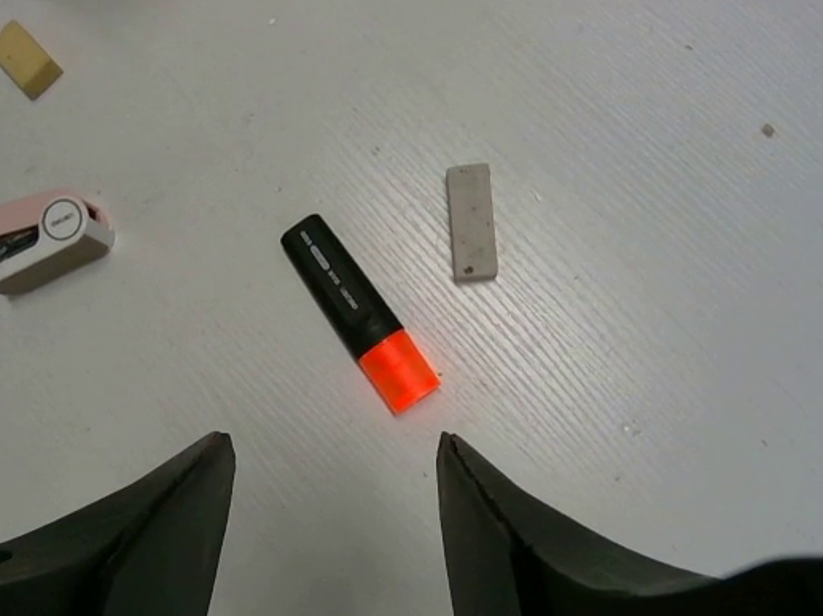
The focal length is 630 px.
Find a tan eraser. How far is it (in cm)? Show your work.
Pixel: (23, 56)
Endpoints: (6, 75), (39, 45)
Apparent span = sqrt((39 - 6)**2 + (75 - 45)**2) = 45 px
Real span ~ 2.4 cm
Depth = focal length * real span / apparent span = 630 * 2.4 / 45 = 33.6 cm
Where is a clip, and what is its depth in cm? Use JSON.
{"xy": [46, 242], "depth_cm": 30.4}
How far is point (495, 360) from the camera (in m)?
0.30
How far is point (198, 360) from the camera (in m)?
0.32
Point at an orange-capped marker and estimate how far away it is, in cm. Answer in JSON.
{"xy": [357, 312], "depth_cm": 29.5}
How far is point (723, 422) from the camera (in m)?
0.29
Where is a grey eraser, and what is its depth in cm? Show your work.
Pixel: (471, 223)
Endpoints: (467, 164), (476, 280)
Apparent span = sqrt((476 - 467)**2 + (280 - 164)**2) = 116 px
Real span ~ 5.6 cm
Depth = focal length * real span / apparent span = 630 * 5.6 / 116 = 30.4 cm
